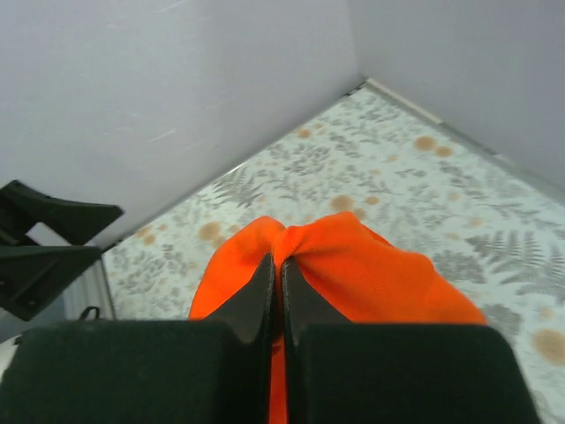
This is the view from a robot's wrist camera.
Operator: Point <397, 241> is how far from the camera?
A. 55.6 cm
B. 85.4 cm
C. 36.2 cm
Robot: A.
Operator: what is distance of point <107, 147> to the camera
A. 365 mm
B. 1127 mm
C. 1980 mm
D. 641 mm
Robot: D.
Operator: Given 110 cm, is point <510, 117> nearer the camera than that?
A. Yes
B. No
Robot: A.
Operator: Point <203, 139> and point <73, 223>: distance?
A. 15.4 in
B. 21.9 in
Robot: A.
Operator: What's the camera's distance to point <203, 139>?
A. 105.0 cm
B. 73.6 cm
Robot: B.
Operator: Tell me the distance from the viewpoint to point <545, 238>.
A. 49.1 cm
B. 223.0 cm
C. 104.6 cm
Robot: A.
